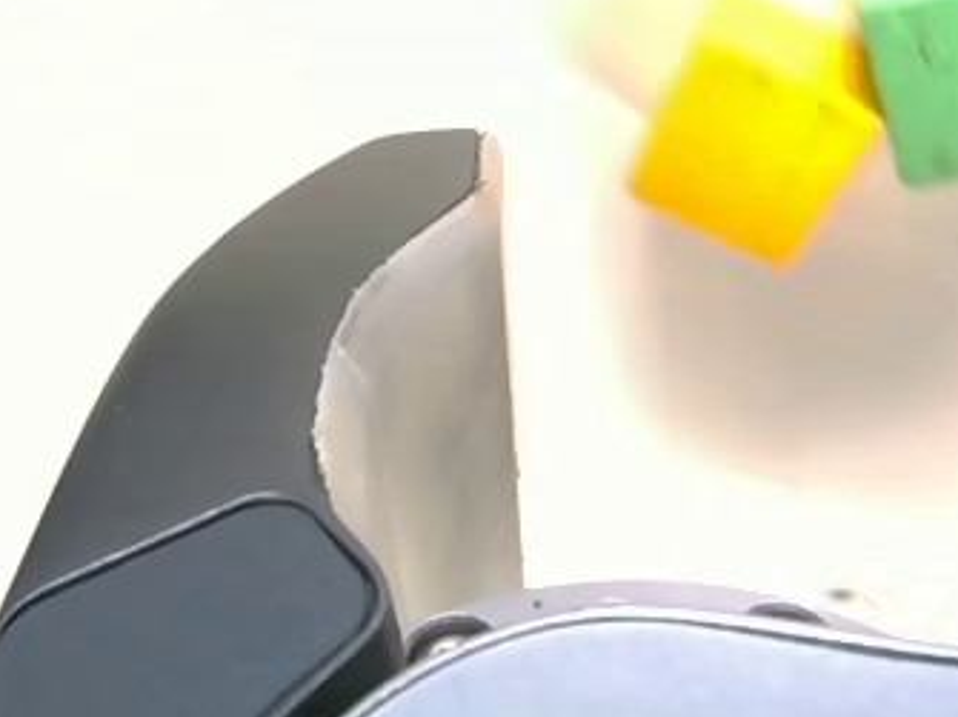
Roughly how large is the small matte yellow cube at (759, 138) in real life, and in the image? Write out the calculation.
Real size ≈ 5.4 cm
Edge pixels: (712, 236), (816, 20)
Size in the image = √((816 - 712)² + (236 - 20)²) = 240 px
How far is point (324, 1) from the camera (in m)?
0.286
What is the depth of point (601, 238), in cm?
30.0
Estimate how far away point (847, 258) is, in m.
0.285
